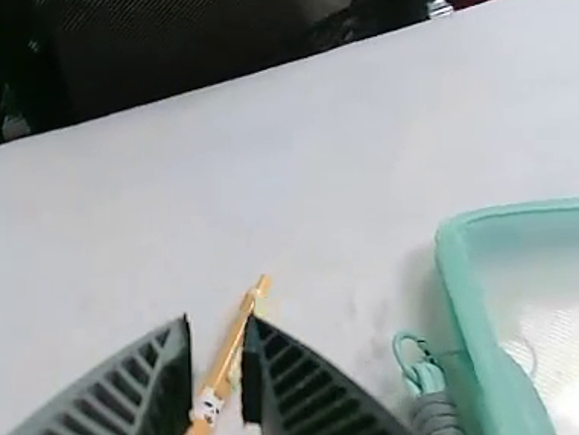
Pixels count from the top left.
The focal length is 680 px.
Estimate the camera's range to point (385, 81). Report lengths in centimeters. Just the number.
41.6
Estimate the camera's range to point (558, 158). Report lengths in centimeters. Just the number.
34.0
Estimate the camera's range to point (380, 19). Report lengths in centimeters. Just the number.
70.6
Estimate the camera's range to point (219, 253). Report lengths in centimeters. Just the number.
33.3
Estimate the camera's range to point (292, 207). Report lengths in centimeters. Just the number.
34.9
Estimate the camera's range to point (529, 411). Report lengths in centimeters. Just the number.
19.7
